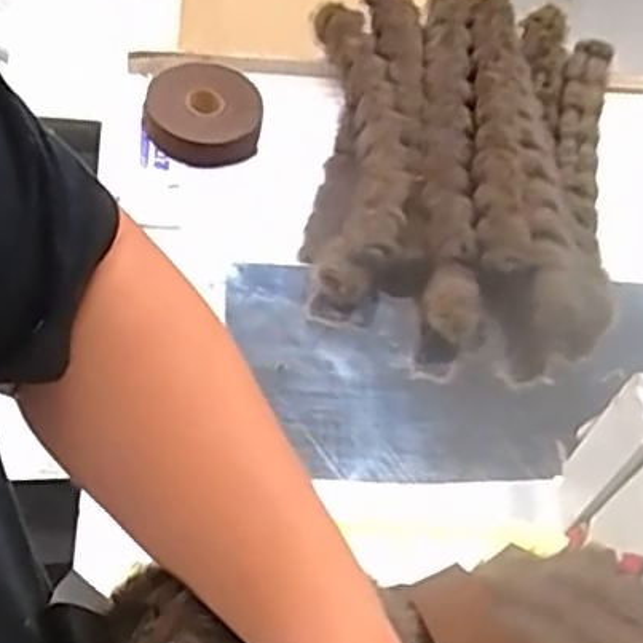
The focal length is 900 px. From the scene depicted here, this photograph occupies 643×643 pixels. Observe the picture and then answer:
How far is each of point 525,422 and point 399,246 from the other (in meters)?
0.194

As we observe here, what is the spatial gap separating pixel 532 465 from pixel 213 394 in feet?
1.425

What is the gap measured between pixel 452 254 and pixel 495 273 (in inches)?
1.79

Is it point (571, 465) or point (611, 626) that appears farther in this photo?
point (571, 465)

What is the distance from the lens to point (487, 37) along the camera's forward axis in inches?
40.64

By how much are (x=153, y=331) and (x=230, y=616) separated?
0.430 feet

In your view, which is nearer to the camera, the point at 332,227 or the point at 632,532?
the point at 632,532

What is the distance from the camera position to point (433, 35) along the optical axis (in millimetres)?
1055

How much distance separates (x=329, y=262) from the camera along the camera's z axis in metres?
0.850

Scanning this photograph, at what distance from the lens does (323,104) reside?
1.045 m

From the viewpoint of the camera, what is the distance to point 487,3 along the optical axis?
1.064 m

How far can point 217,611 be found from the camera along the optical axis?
36.9cm

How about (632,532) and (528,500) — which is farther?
(528,500)

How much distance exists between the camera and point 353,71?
103.8 cm

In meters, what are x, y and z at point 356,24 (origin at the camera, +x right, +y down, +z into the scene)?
(0.034, -0.324, 1.069)

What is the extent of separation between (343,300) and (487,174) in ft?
0.583

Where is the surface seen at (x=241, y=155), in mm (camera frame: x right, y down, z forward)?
(-86, -171, 974)

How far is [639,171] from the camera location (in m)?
1.193

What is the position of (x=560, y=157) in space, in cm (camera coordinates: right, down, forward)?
(24.3, -16.5, 100.8)

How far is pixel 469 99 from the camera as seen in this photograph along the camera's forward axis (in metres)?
0.981

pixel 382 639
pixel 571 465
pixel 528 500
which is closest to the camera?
pixel 382 639

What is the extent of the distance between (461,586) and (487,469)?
0.314 m

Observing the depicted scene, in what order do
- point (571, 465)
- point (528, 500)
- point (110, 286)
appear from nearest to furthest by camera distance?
point (110, 286) < point (571, 465) < point (528, 500)
